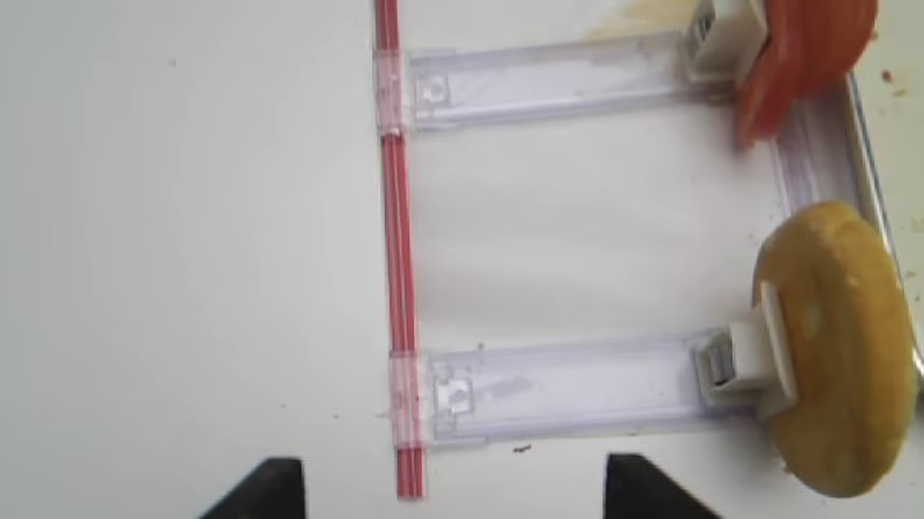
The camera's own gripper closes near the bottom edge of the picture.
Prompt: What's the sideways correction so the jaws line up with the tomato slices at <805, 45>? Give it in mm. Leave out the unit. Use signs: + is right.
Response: 130

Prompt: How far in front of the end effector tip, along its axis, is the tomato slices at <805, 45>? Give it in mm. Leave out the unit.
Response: 192

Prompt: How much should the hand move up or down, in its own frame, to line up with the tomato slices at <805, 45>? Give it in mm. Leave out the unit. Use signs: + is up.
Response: 67

